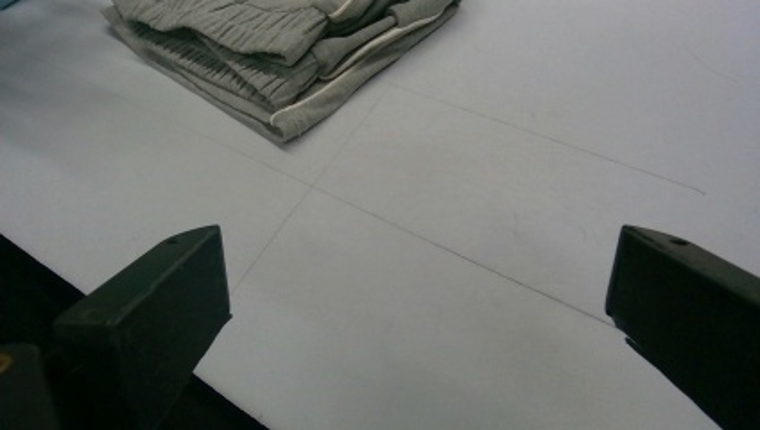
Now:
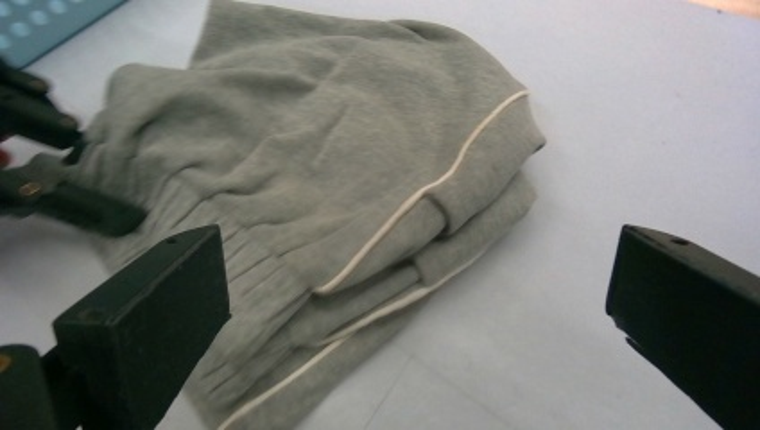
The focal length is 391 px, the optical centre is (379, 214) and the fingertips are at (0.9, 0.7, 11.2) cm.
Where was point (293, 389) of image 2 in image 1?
[319, 97]
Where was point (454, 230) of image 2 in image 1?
out of view
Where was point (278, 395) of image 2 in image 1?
[310, 101]
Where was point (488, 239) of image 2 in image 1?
[442, 3]
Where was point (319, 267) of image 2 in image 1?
[330, 1]
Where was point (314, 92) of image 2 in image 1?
out of view
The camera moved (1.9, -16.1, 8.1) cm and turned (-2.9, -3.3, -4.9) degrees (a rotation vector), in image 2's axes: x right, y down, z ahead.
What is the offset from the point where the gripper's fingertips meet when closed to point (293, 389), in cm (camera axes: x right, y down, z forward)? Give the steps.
Same point in image 1: (319, 97)
Lens distortion: small
With the camera's turn undone = (319, 97) rotated by (2.9, 3.3, 4.9) degrees = (352, 72)
Shift in y = 72 - 389 = -317 px
Pixels from centre = 72 - 214 = -142 px
Depth = (focal length * move down - pixels from centre * move ahead) / shift = (391 * (-16.1) - (-142) * 8.1) / (-317) = (-6295.1 - (-1150.2)) / (-317) = -5144.9 / (-317) = 16.2 cm
Right of the camera = (x - centre x) * depth / focal length = (293 - 379) * 16.2 / 391 = -3.6 cm
Down from the camera = (y - centre y) * depth / focal length = (389 - 214) * 16.2 / 391 = 7.3 cm
From the fingertips = (right, down, depth) - fingertips = (-3.6, 7.3, 16.2) - (0.9, 0.7, 11.2) = (-4.5, 6.6, 5.0) cm
Is that point where the fingertips would close? no
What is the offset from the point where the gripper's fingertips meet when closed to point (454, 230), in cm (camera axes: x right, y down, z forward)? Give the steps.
Same point in image 1: out of view, so can't triangulate
Estimated depth ~ 16.0 cm
Right of the camera = (x - centre x) * depth / focal length = (454 - 379) * 16.0 / 391 = 3.1 cm
Down from the camera = (y - centre y) * depth / focal length = (230 - 214) * 16.0 / 391 = 0.7 cm
From the fingertips = (right, down, depth) - fingertips = (3.1, 0.7, 16.0) - (0.9, 0.7, 11.2) = (2.2, 0.0, 4.8) cm
Is that point where the fingertips would close? no
